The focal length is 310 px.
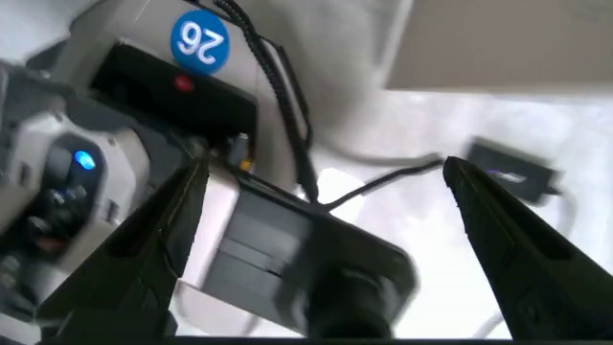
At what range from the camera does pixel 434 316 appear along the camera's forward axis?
0.894 m

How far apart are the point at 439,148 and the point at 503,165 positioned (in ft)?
0.546

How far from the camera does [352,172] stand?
2.542 feet

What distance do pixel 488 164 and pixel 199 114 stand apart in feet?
2.172

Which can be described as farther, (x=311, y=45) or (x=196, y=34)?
(x=311, y=45)

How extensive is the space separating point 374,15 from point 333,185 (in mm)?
397

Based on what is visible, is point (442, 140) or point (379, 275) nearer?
point (379, 275)

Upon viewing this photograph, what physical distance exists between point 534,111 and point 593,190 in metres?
0.265

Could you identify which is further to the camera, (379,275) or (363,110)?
(363,110)

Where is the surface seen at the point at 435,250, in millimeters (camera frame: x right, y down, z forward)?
(340, 208, 822)

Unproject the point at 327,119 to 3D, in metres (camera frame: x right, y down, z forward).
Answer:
(0.050, -0.123, 0.741)

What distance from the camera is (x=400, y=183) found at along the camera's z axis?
76.7 centimetres

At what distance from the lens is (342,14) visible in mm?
681

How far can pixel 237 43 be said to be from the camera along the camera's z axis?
0.489 meters

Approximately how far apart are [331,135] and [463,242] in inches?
17.49

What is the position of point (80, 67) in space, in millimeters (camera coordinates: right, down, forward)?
(-347, -160, 479)

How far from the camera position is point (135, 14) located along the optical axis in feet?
1.517

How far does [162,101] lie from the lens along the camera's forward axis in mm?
495

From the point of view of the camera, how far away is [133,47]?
18.59 inches

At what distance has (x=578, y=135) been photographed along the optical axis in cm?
74.0

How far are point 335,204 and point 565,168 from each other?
56.5 cm
